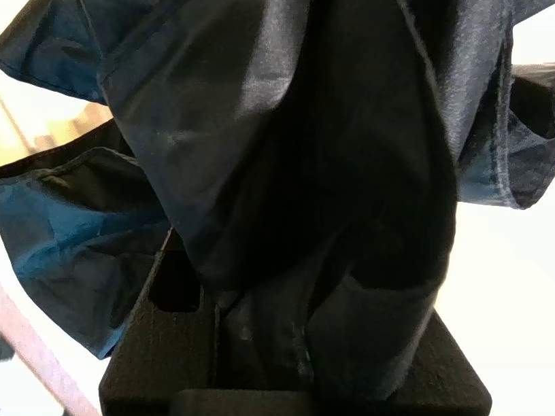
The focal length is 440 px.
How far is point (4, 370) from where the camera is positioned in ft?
2.091

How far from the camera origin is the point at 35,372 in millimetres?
662

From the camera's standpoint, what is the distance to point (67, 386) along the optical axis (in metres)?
0.700

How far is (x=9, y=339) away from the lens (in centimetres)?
62.2
